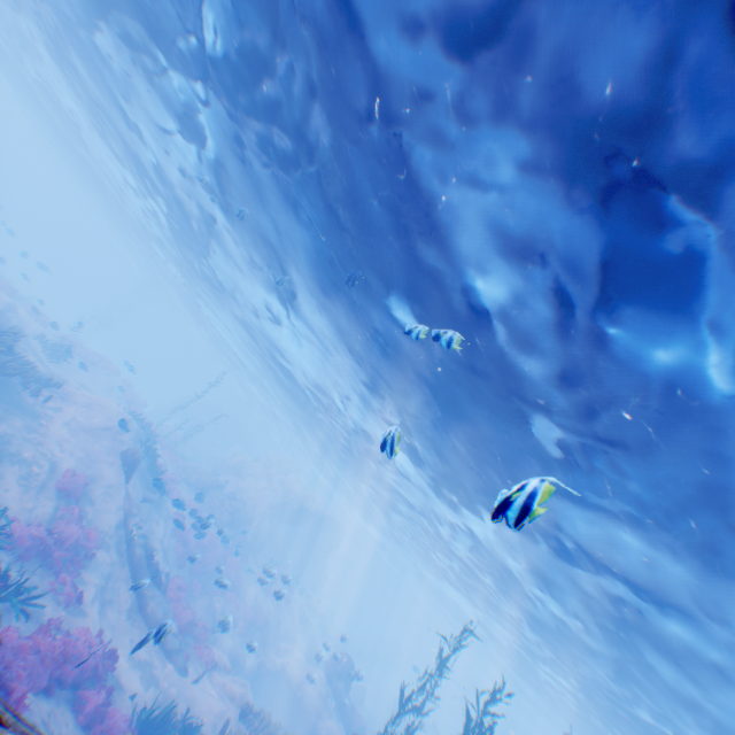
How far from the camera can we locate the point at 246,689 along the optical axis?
621 inches

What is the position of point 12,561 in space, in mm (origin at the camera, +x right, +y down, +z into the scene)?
(-9899, 5389, 10234)

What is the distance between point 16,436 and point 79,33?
18.2 meters

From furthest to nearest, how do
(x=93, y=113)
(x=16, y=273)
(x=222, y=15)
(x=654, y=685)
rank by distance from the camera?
(x=16, y=273)
(x=93, y=113)
(x=654, y=685)
(x=222, y=15)

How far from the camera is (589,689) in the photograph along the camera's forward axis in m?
22.2

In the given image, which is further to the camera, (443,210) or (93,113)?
(93,113)

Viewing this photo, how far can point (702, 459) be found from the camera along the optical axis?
23.5 feet

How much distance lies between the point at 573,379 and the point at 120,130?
27317 millimetres

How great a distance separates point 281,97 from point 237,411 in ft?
163

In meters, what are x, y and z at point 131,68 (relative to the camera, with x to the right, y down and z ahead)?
(-9.71, -12.31, 15.12)

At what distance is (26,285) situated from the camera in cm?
4541

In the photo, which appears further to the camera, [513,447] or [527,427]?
[513,447]

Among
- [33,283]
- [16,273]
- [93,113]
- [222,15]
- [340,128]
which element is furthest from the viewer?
[33,283]

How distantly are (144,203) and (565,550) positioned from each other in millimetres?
35240

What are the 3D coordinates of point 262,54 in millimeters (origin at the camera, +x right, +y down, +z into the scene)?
(-2596, -7731, 9078)

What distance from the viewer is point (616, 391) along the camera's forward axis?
7617 mm

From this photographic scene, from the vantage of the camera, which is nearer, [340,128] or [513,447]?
[340,128]

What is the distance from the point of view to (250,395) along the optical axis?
189 ft

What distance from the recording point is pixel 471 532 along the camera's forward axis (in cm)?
2014

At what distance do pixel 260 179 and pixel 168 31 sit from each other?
188 inches

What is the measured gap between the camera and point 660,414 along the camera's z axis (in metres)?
7.19

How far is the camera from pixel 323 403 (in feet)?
87.3

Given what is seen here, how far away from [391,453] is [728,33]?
6293mm
